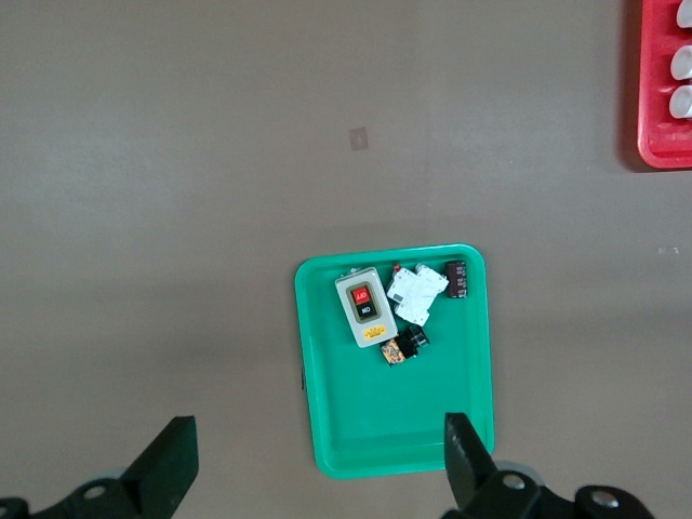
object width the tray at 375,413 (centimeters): 26
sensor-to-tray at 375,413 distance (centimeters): 63
